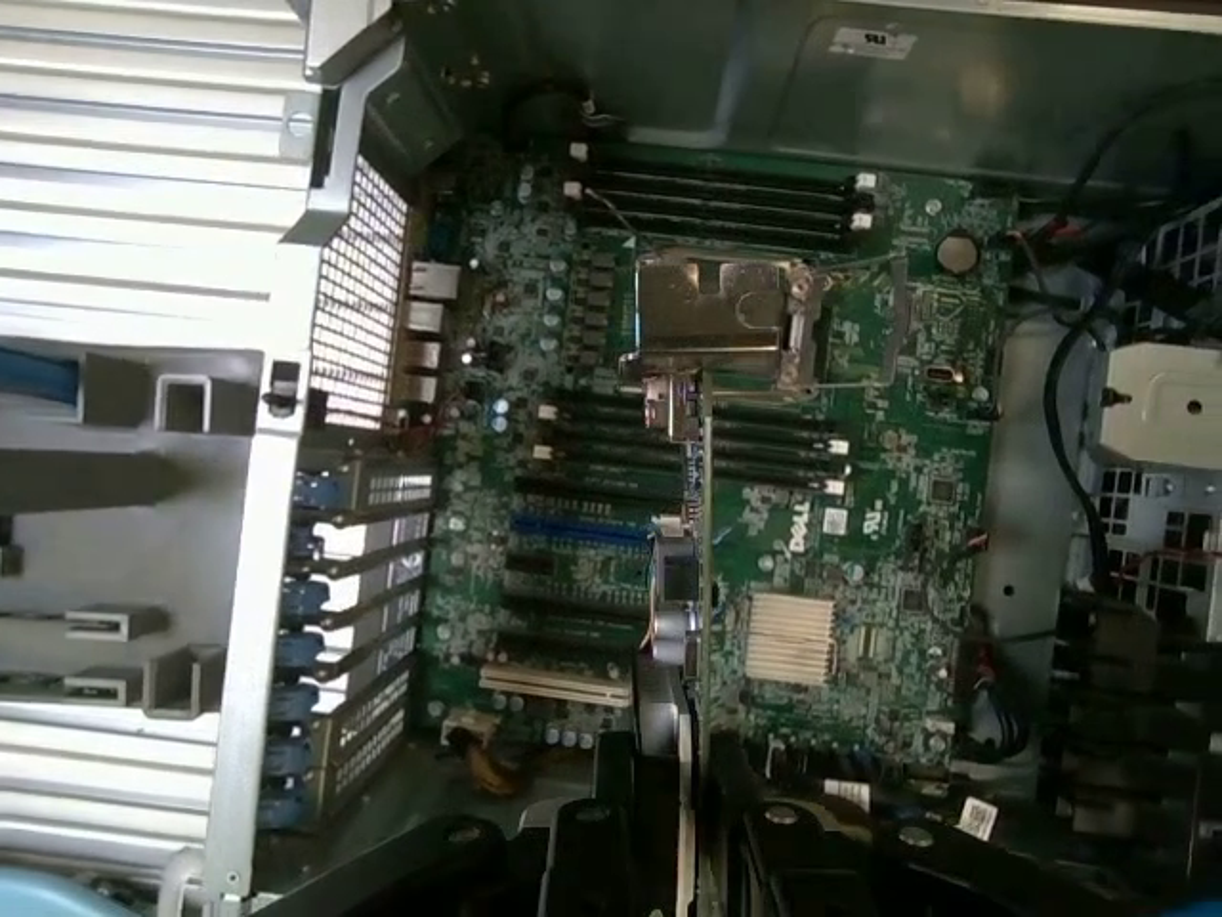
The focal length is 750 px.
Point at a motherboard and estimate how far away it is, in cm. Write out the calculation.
Pixel: (846, 497)
Edge pixels: (428, 432), (984, 479)
Size in pixels = sqrt((984 - 428)**2 + (479 - 432)**2) = 558 px
Actual size ~ 29.0 cm
Distance from the camera = focal length * actual size / size in pixels = 750 * 29.0 / 558 = 39.0 cm
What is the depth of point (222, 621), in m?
0.424
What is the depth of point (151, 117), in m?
0.436
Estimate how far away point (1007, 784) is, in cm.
38.5
